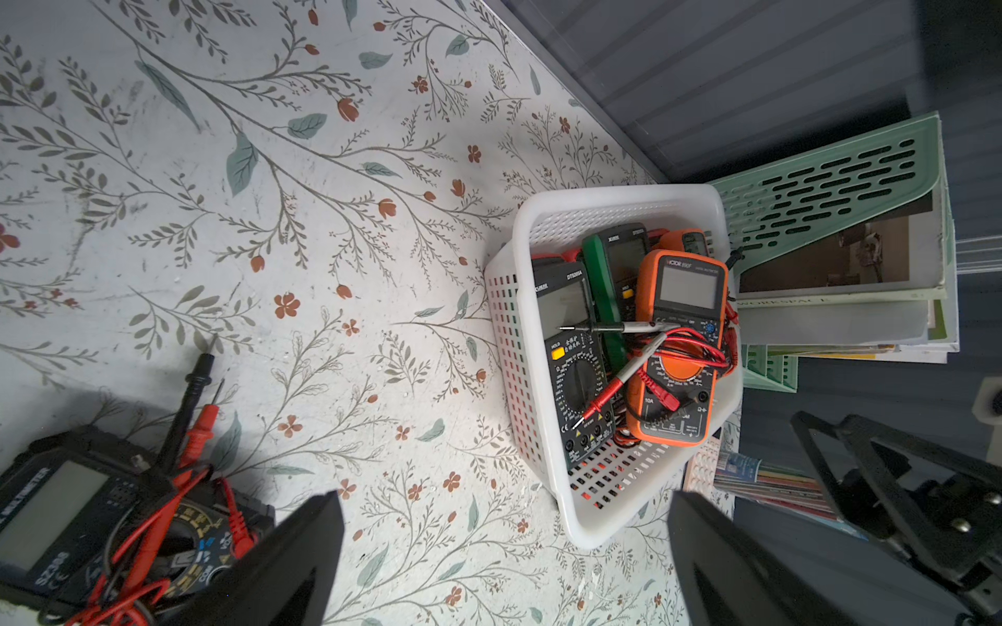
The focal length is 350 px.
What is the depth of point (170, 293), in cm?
21.1
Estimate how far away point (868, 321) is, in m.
0.393
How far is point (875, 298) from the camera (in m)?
0.374
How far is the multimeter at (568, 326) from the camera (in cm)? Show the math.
Real size ≈ 17.2 cm
Edge pixels: (557, 259), (591, 451)
Size in the image = √((591 - 557)² + (451 - 259)²) = 195 px
Depth = focal length · real size / size in the image = 350 · 17.2 / 195 = 30.9 cm
